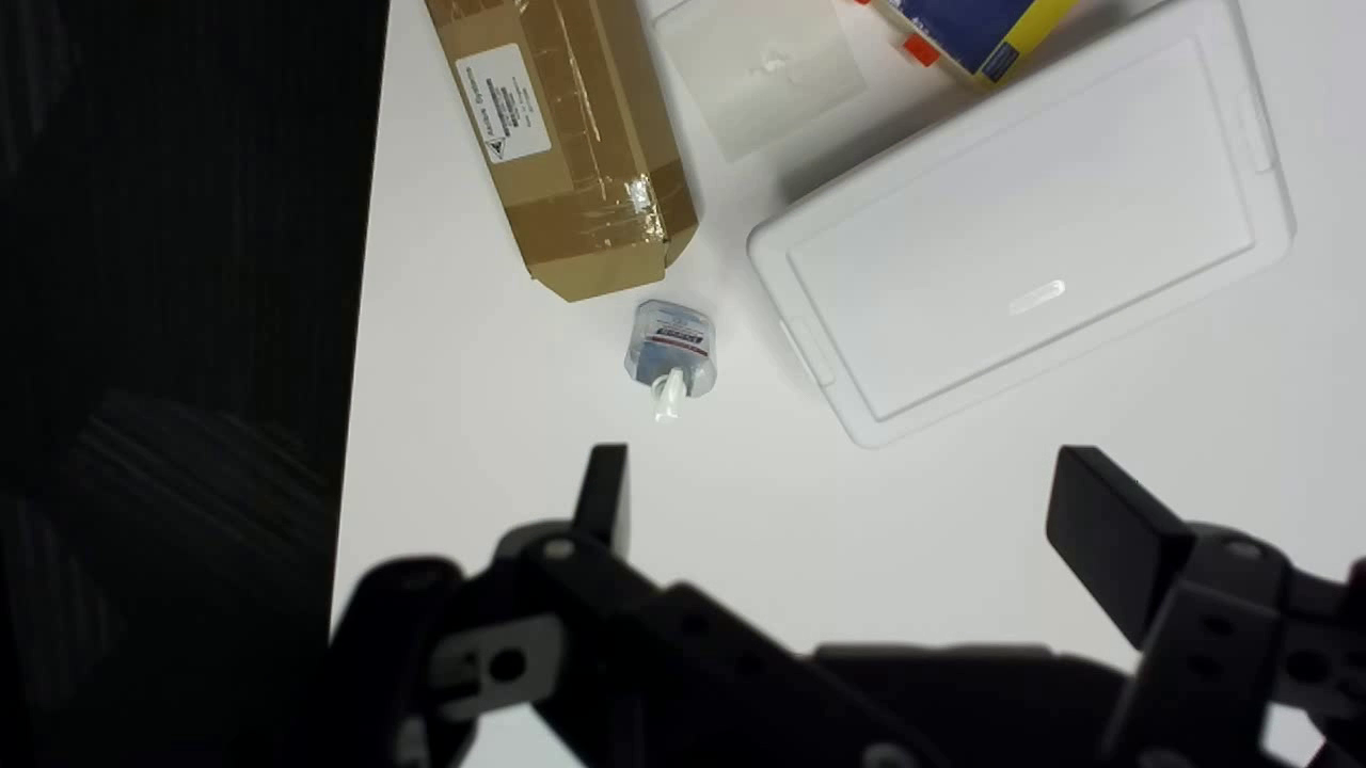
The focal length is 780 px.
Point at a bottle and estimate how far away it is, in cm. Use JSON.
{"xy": [670, 358], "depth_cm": 60.8}
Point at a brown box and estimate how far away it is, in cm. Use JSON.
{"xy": [552, 67], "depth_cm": 55.9}
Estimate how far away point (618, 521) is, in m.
0.130
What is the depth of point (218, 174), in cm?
140.0
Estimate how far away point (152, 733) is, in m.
2.022
